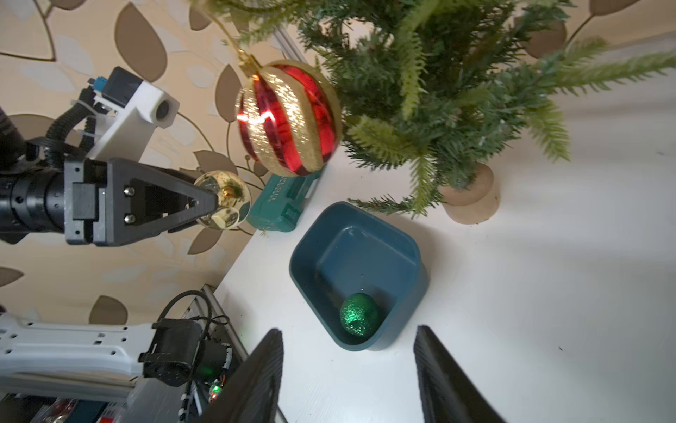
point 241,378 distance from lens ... 0.07 meters
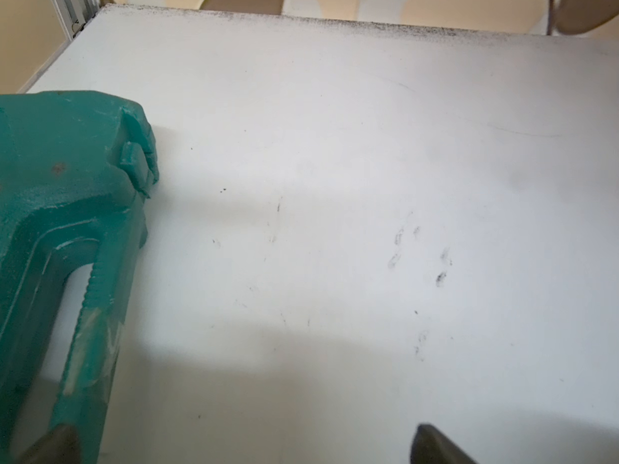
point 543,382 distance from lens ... 0.17 meters
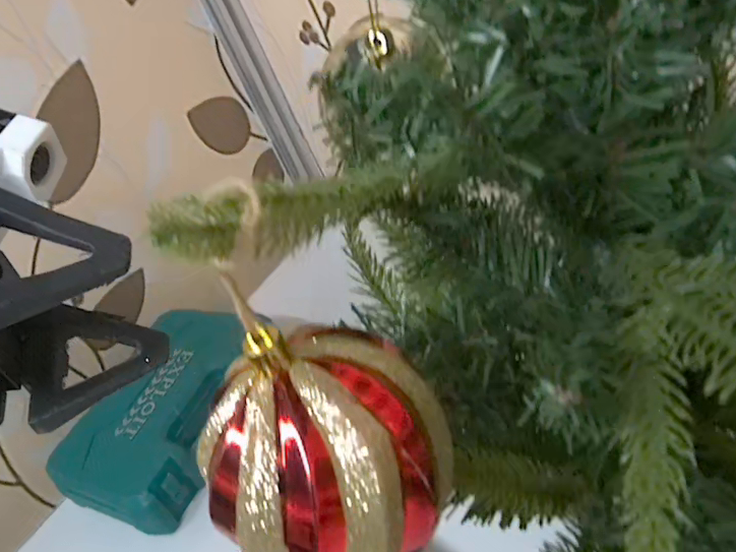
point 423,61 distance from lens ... 0.23 meters
